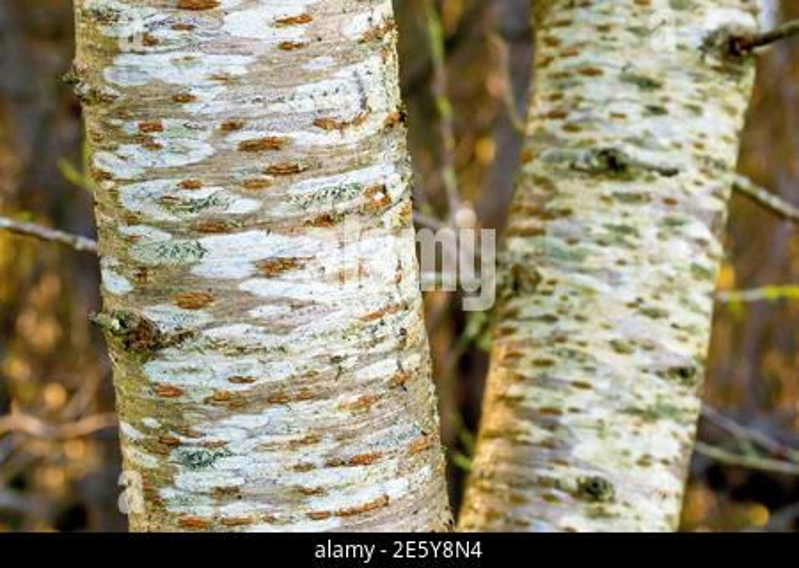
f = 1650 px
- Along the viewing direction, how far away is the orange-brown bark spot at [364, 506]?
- 24.4 inches
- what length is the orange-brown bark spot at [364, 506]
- 0.8 inches
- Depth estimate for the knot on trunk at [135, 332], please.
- 23.9 inches
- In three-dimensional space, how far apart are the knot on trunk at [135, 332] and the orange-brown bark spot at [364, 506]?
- 4.2 inches
